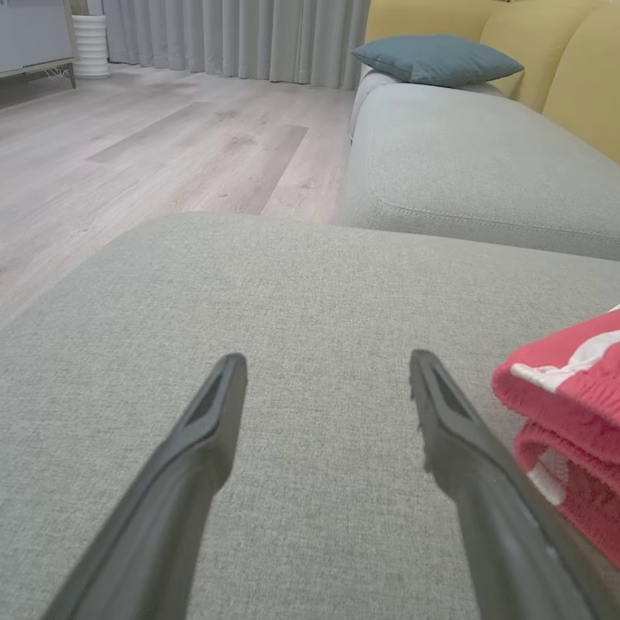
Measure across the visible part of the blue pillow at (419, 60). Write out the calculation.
Real size: about 57.8 cm
Opposite edges: (360, 60), (515, 60)
Apparent size = 515 - 360 = 155 px
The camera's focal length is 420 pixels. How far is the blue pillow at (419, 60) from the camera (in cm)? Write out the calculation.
Depth = focal length * real size / apparent size = 420 * 57.8 / 155 = 156.6 cm
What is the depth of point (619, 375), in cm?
15.9
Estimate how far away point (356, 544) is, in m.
0.174
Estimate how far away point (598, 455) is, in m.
0.159
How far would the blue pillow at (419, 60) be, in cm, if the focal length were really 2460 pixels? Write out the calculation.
Depth = focal length * real size / apparent size = 2460 * 57.8 / 155 = 917.3 cm
